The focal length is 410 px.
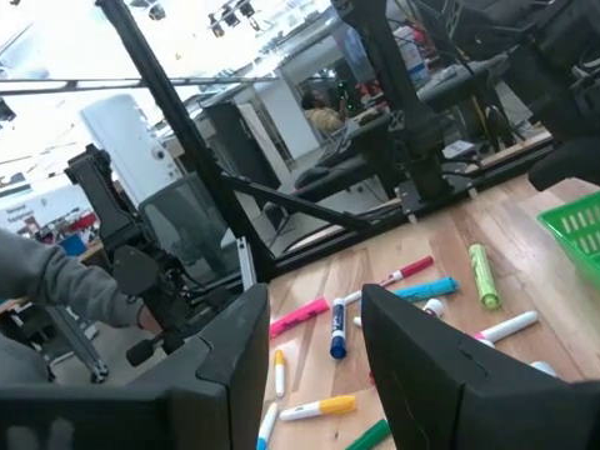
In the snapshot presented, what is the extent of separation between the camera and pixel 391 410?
0.086 m

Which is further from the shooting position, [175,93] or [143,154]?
[143,154]

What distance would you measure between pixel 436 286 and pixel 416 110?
1.029 feet

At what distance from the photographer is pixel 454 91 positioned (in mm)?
1087

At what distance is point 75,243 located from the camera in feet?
11.545

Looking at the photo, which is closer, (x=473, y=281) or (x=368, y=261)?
(x=473, y=281)

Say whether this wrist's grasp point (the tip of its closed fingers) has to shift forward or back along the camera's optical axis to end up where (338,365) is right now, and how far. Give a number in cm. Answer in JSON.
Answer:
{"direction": "forward", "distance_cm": 34.1}

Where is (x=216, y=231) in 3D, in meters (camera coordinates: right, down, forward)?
(-0.512, 0.043, 2.477)

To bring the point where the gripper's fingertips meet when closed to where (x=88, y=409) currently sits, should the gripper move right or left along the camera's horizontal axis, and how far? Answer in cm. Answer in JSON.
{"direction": "left", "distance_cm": 2.3}

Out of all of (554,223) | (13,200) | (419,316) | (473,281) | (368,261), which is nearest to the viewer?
(419,316)

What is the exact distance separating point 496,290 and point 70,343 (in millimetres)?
3644

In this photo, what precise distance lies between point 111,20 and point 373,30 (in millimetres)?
461

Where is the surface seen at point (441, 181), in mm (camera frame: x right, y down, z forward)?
(243, -74, 716)

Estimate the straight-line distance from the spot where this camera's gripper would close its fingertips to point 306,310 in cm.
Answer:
49.3

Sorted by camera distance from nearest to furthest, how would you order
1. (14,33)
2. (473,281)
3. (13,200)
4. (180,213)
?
(473,281) → (180,213) → (14,33) → (13,200)

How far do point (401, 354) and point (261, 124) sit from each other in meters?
4.467

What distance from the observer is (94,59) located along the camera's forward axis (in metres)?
3.641

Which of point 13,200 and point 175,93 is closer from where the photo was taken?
point 175,93

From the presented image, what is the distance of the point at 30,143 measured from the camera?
3.960 meters

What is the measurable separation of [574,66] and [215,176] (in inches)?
22.20

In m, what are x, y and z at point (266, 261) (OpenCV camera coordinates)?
(-0.069, 0.075, 0.830)

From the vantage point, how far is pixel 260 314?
85 millimetres

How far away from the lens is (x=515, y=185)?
0.654 meters

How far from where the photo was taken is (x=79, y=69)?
11.927 feet

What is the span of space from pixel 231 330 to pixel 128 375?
11.031 feet

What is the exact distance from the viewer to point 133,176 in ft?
11.959

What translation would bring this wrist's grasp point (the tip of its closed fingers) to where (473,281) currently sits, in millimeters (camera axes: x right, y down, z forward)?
(192, 45, 363)
